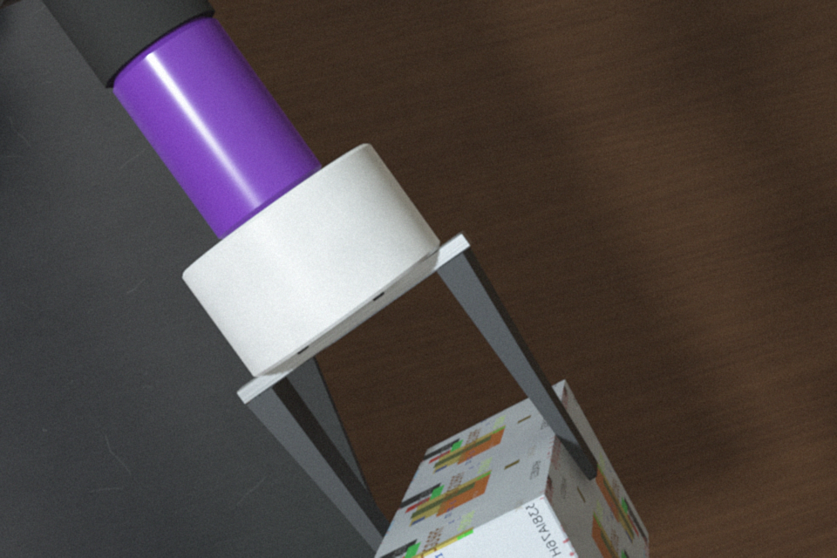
<question>farther from camera: pixel x=219, y=131 than pixel x=427, y=368?
A) No B) Yes</question>
<answer>A</answer>
<question>Can you tell how far pixel x=602, y=57 is from the camera?
A) 2.0 m B) 3.1 m</question>
<answer>A</answer>
<question>what is distance of pixel x=693, y=309 to the camera
A) 7.7 m B) 3.6 m C) 1.7 m D) 0.8 m</question>
<answer>C</answer>
<question>From where the camera stands, is pixel x=718, y=57 or pixel x=253, y=400 closer?
A) pixel x=253, y=400 B) pixel x=718, y=57</question>
<answer>A</answer>
<question>What distance is there between pixel x=693, y=309 and pixel x=219, y=131?
A) 1.2 m B) 0.2 m C) 0.7 m D) 0.4 m</question>
<answer>A</answer>
<question>Say the depth of pixel x=407, y=161.
A) 1.8 m B) 1.0 m C) 0.5 m D) 3.5 m</question>
<answer>A</answer>
<question>Estimate the true distance between pixel x=407, y=161 and pixel x=253, y=400.
A) 3.9 m B) 1.3 m C) 2.2 m D) 0.7 m</question>
<answer>B</answer>
